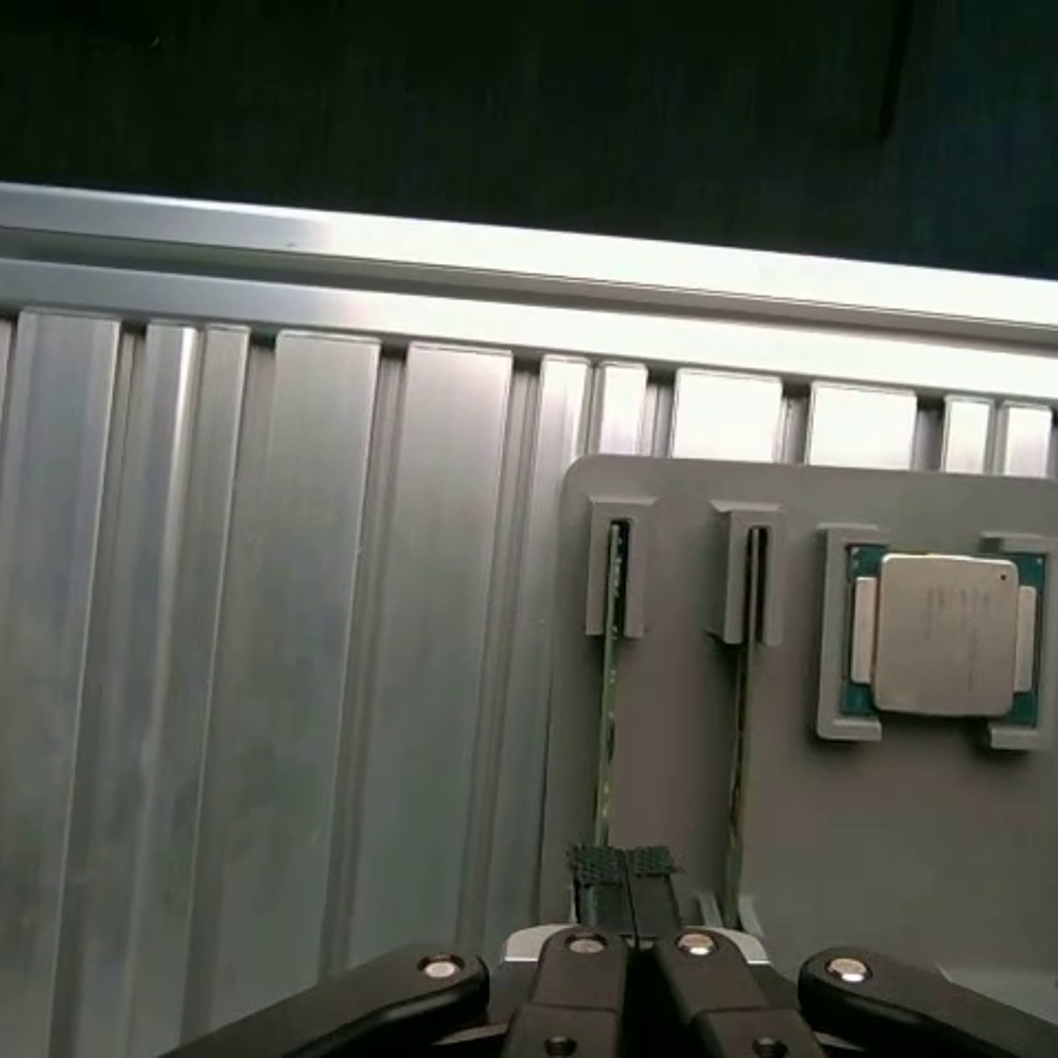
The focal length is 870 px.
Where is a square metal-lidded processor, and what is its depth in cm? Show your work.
Position in the image: (946, 611)
Endpoints: (941, 715), (950, 557)
Span in pixels = √((950 - 941)² + (715 - 557)²) = 158 px
True span ≈ 4.3 cm
Depth = focal length · true span / span in pixels = 870 · 4.3 / 158 = 23.7 cm
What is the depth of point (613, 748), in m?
0.246
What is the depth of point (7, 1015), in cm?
25.7
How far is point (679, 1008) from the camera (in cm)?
9.4
